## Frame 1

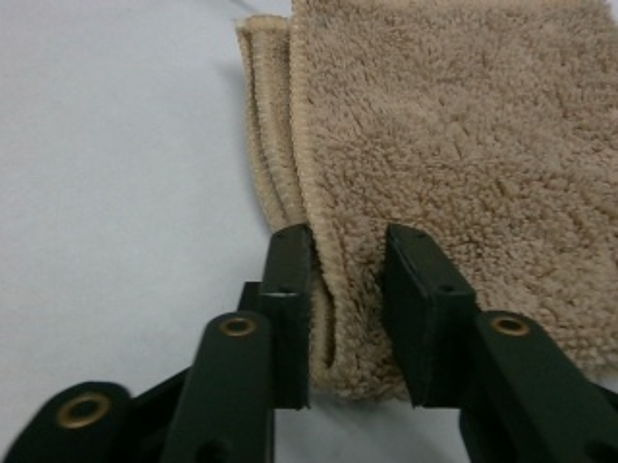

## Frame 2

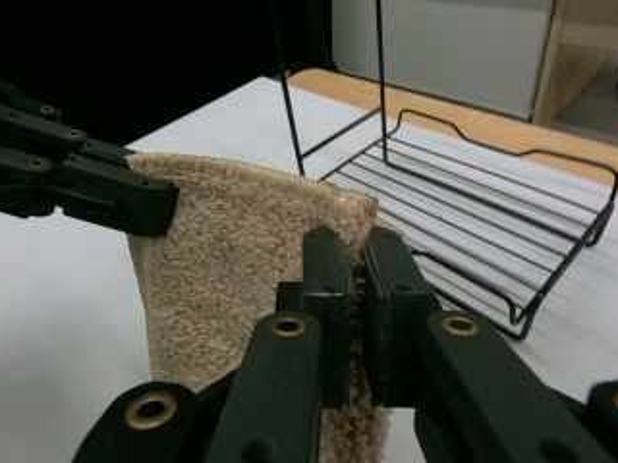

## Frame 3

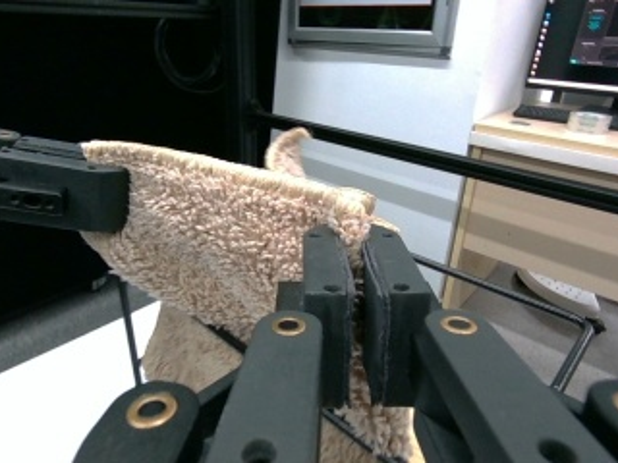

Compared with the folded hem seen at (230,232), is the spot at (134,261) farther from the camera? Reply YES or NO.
YES

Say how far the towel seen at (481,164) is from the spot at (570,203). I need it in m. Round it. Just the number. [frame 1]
0.02

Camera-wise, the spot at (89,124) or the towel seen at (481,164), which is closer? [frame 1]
towel seen at (481,164)

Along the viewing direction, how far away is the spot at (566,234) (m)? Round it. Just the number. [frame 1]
0.10

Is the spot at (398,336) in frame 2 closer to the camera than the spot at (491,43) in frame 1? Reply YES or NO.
YES

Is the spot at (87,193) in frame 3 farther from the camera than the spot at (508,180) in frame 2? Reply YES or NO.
NO

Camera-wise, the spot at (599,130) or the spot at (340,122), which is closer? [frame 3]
spot at (599,130)

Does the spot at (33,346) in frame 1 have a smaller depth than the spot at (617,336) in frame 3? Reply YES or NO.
YES

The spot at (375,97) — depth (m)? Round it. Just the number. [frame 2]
0.58

